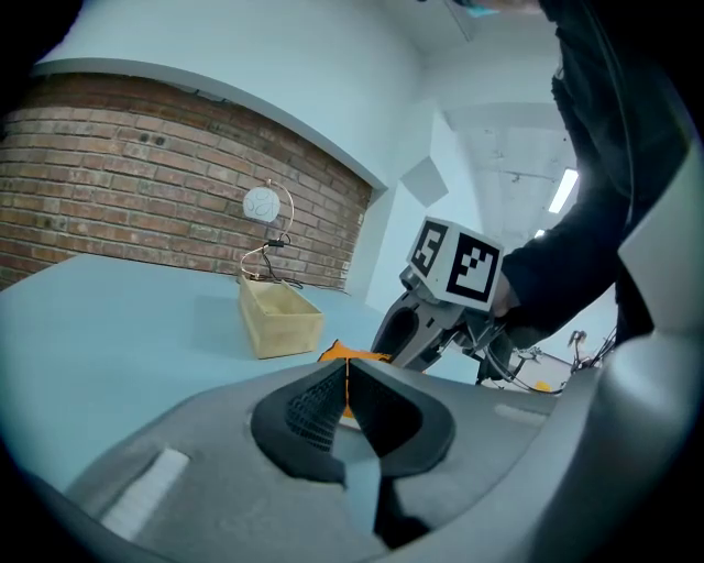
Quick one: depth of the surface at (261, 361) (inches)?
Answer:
~9.5 in
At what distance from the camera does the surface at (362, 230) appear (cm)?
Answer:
~103.9 cm
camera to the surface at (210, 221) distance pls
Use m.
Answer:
~0.520 m
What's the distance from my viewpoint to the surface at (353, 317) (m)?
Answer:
~0.619 m
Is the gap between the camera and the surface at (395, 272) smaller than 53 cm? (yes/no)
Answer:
no
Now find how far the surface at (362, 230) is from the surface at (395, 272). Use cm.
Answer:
~34.8 cm
